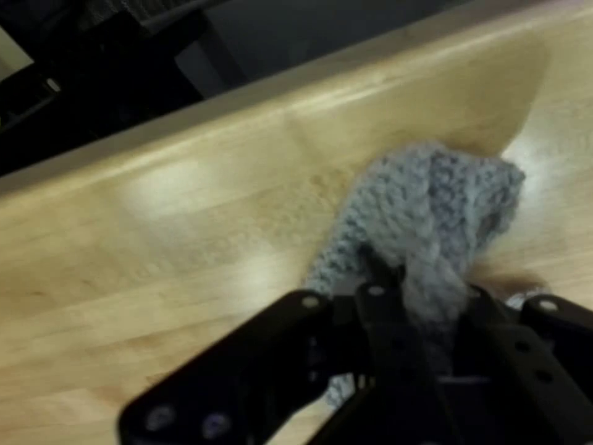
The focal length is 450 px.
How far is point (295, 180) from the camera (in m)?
0.16
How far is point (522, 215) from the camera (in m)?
0.16
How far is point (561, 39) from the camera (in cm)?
12.4
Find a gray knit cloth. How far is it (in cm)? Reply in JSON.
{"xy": [430, 204], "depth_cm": 13.2}
